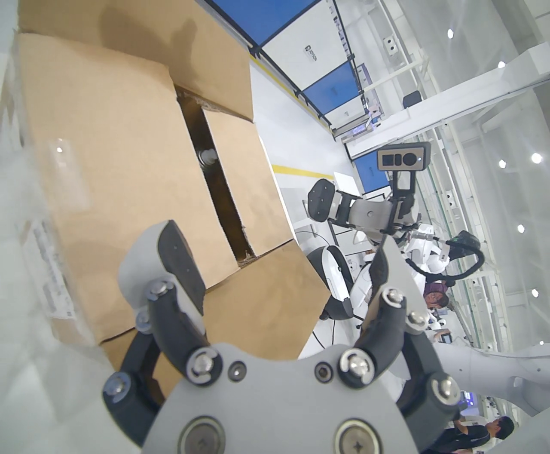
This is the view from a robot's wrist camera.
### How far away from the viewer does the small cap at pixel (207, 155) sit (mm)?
Maybe 314 mm.

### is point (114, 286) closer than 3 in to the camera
no

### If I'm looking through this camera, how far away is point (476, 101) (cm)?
Roughly 399.9 cm from the viewpoint.

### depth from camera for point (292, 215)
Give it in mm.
Looks like 2246 mm.

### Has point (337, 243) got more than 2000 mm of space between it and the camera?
yes

